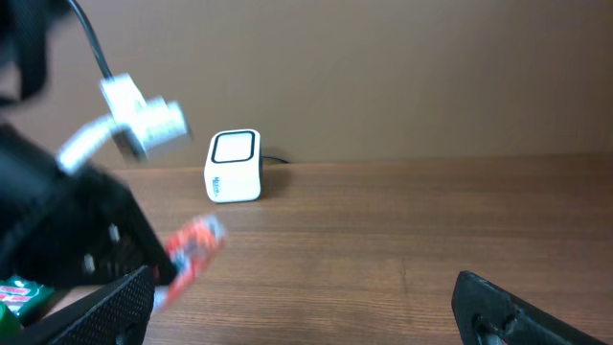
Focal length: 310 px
Input: Do we move right or left to line up with the white barcode scanner?
[1] right [2] left
Output: 2
Input: Robot, how far forward along the gripper's axis is the white barcode scanner from your fingertips?
[1] 15 inches [2] 11 inches
Output: 1
